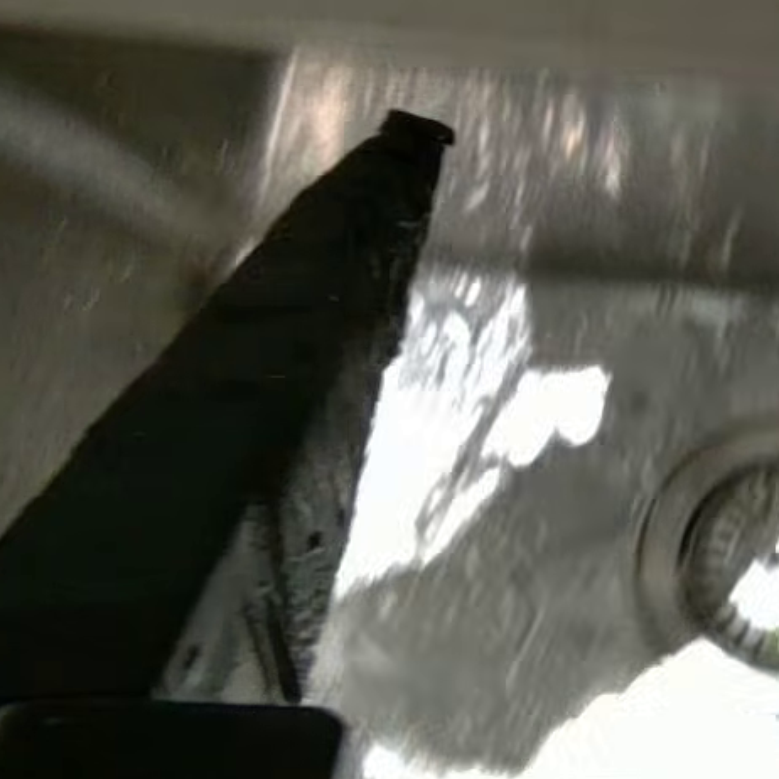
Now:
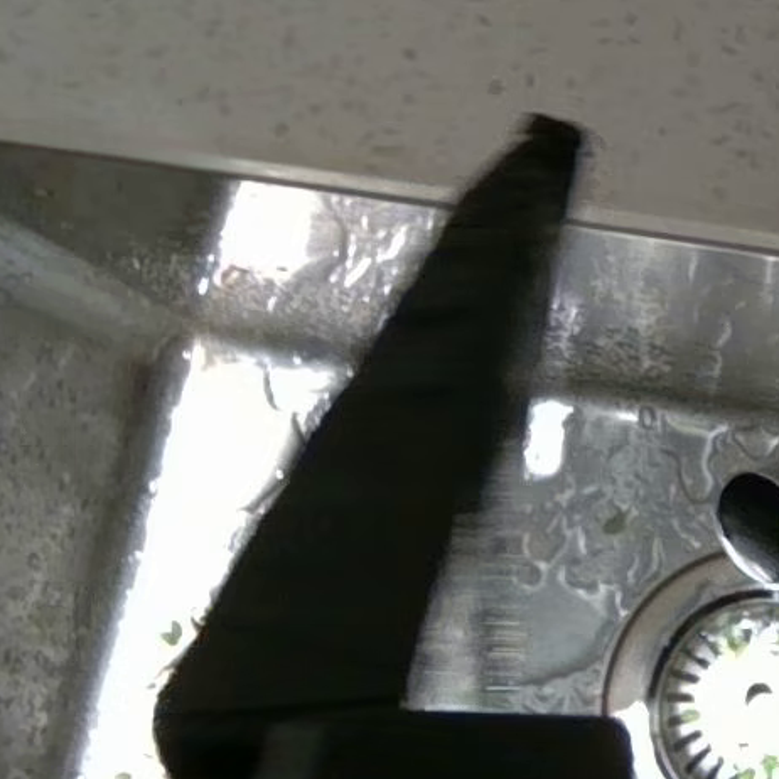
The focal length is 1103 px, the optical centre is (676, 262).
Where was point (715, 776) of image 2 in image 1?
[744, 635]
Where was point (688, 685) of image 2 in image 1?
[715, 548]
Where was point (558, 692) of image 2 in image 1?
[594, 558]
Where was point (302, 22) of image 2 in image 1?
out of view
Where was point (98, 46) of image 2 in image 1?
out of view
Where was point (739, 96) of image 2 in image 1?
out of view
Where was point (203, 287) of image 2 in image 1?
[249, 186]
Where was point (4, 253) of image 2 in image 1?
[70, 153]
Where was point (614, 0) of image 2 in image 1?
out of view
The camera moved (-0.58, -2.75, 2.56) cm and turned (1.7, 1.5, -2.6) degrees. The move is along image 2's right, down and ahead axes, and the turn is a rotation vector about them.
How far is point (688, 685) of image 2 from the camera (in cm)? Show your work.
Same point in image 1: (715, 548)
Lens distortion: small
Without the rotation = (715, 548) rotated by (-1.7, -1.5, 2.6) degrees = (672, 584)
Parallax in y = 584 − 685 = -101 px
Pixels from centre = 584 − 262 = 322 px
Depth = (focal length × move down − pixels from centre × move ahead) ÷ parallax = (1103 × (-2.75) − 322 × 2.56) ÷ (-101) = (-3033.25 − 824.32) ÷ (-101) = -3857.57 ÷ (-101) = 38.2 cm
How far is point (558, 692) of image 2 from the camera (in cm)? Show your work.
Same point in image 1: (594, 558)
Lens distortion: small
Without the rotation = (594, 558) rotated by (-1.7, -1.5, 2.6) degrees = (550, 589)
Parallax in y = 589 − 692 = -103 px
Pixels from centre = 589 − 262 = 327 px
Depth = (focal length × move down − pixels from centre × move ahead) ÷ parallax = (1103 × (-2.75) − 327 × 2.56) ÷ (-103) = (-3033.25 − 837.12) ÷ (-103) = -3870.37 ÷ (-103) = 37.6 cm
